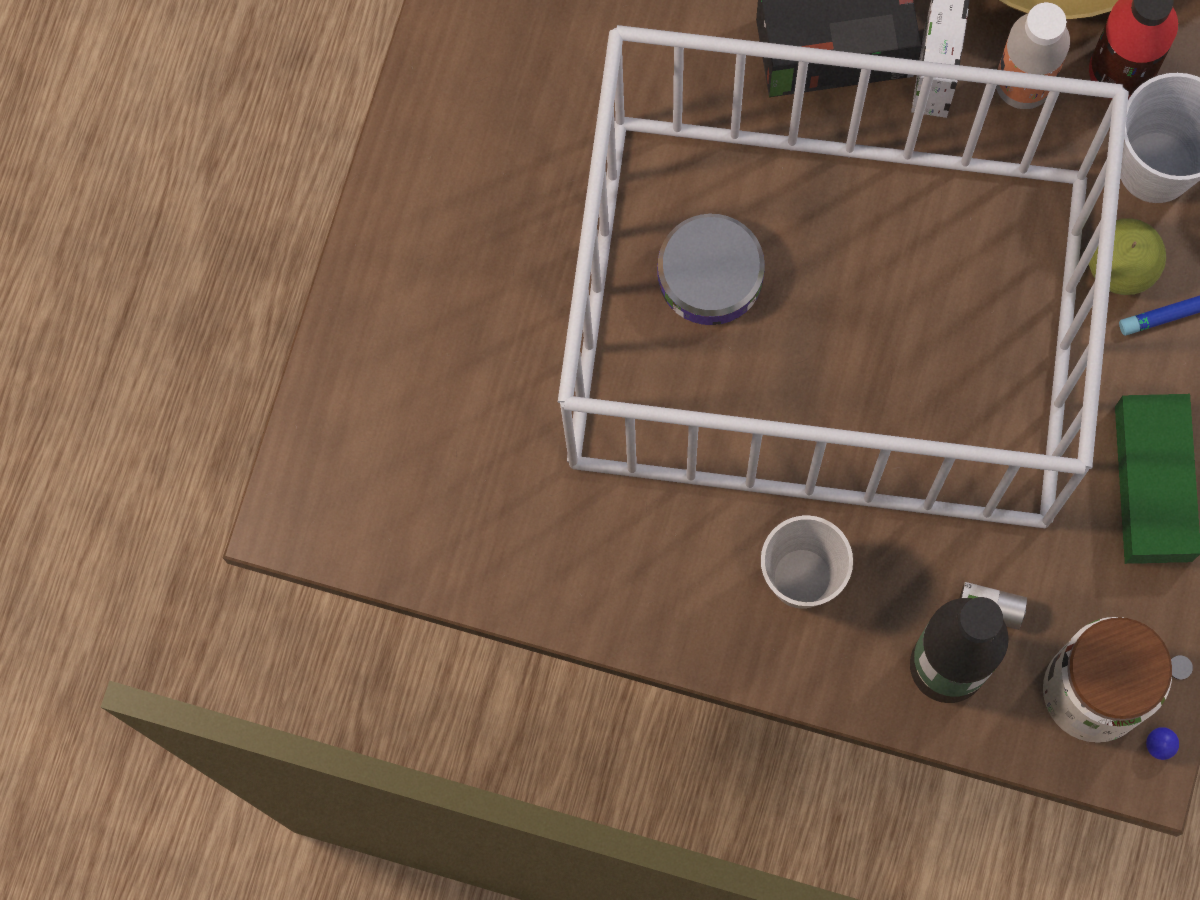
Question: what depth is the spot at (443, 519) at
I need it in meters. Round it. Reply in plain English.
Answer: It's about 2.2 m away.

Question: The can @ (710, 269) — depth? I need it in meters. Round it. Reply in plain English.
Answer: It's about 2.2 m away.

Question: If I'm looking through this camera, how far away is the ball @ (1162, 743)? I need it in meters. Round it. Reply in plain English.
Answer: Somewhere near 2.1 m.

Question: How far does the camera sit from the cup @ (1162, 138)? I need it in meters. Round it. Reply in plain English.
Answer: I'd estimate 2.3 m.

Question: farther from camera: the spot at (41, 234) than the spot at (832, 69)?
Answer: yes

